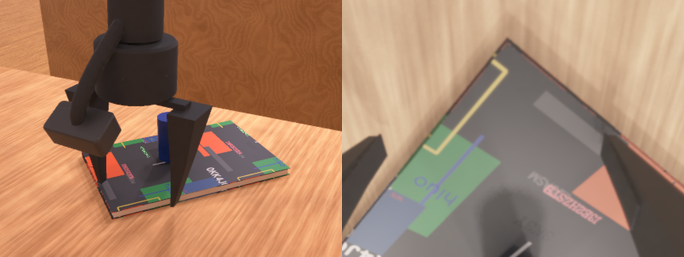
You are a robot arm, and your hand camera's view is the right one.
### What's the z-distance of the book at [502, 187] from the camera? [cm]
12.5

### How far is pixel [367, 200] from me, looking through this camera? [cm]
13.9

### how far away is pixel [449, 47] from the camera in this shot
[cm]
10.3

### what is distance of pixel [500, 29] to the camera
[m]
0.100

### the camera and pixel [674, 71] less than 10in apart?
Yep

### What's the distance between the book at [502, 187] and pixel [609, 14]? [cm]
8.1

